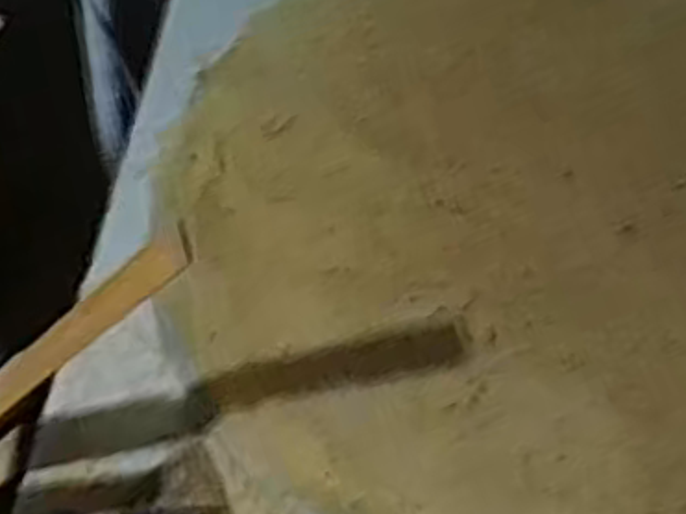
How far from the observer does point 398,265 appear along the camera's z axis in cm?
82.4

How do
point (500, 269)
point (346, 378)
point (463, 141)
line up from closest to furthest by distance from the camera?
point (346, 378)
point (500, 269)
point (463, 141)

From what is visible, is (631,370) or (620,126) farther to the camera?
(620,126)

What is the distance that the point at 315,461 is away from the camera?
0.730 m

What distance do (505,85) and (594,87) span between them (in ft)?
0.228

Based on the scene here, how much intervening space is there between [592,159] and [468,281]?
0.560 ft

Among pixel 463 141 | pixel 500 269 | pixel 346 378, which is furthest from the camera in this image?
pixel 463 141

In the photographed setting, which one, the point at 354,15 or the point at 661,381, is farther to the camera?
the point at 354,15

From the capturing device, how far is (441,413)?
743mm

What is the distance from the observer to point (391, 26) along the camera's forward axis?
38.93 inches

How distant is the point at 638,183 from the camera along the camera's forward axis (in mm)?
900

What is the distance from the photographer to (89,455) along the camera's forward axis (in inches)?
29.41

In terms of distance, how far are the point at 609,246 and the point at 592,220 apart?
28mm

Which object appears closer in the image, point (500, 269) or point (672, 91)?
point (500, 269)

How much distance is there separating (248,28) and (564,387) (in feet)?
1.330

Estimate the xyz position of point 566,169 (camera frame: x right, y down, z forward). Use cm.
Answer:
(16.9, -6.8, 91.7)

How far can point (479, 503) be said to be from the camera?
710mm

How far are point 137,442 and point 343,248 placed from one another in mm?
199

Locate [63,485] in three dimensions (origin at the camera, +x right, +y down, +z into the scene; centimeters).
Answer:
(-17.3, 14.1, 72.3)

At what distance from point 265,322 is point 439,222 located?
16.0 centimetres

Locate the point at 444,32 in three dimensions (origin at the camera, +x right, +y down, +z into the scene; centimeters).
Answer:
(8.4, -18.9, 99.0)

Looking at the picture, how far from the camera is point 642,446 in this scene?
0.747 meters

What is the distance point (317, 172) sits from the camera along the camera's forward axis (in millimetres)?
884
